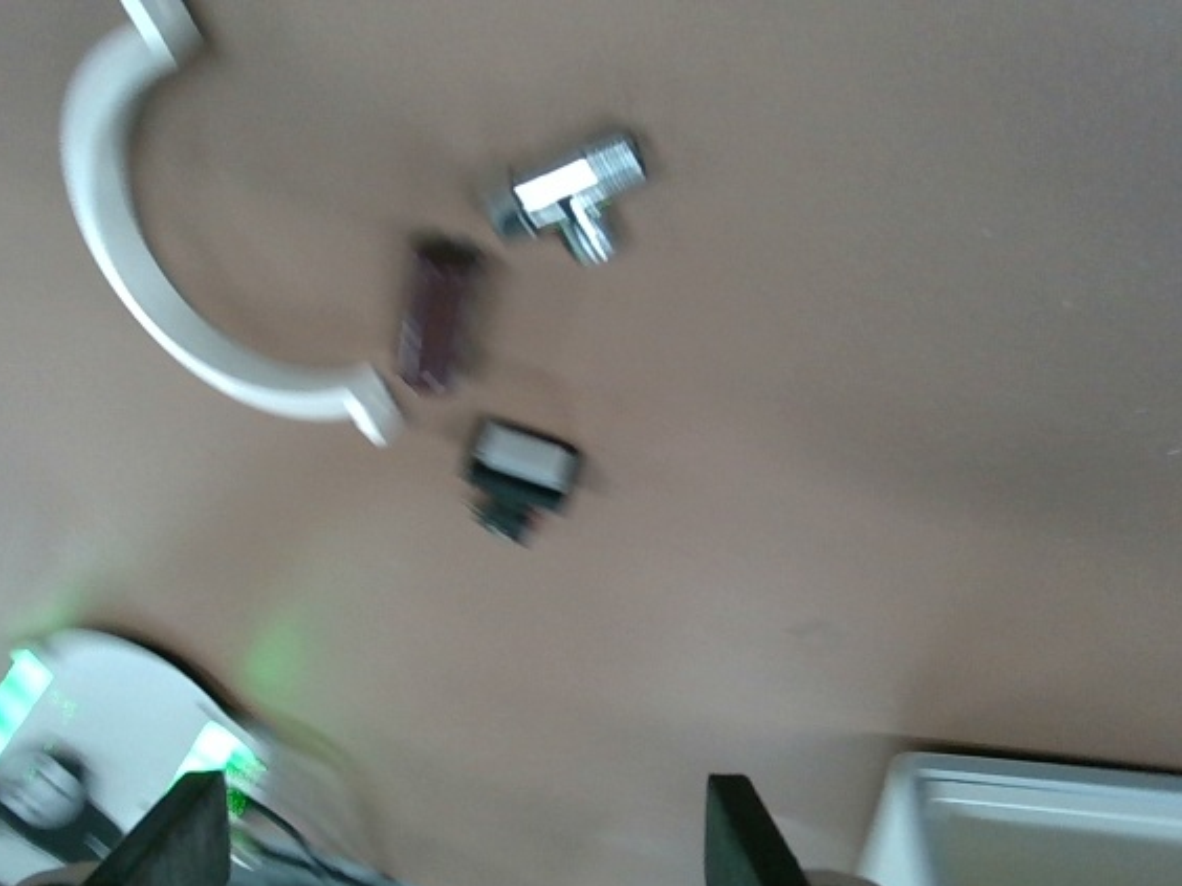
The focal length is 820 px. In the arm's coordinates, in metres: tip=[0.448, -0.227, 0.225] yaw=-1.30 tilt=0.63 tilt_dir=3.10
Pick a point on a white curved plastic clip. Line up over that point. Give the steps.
White curved plastic clip: pixel (145, 51)
Going straight down, the gripper lands at: (608, 318)
Offset right in the picture: about -0.172 m
Offset up in the picture: about 0.101 m
Picture right, in the arm's axes = (cos(yaw), sin(yaw)) = (cos(-1.30), sin(-1.30)) = (0.267, -0.964)
Picture up, in the arm's axes = (-sin(yaw), cos(yaw)) = (0.964, 0.267)
Move = offset right * picture right + offset up * picture up = -0.172 * (0.267, -0.964) + 0.101 * (0.964, 0.267) = (0.051, 0.193) m
Target = tip + move = (0.448, -0.227) + (0.051, 0.193) = (0.499, -0.034) m
Length of the move = sqrt(0.051^2 + 0.193^2) = 0.200 m
Lined up before moving (within 0.02 m)? 0.200 >= 0.02, so no
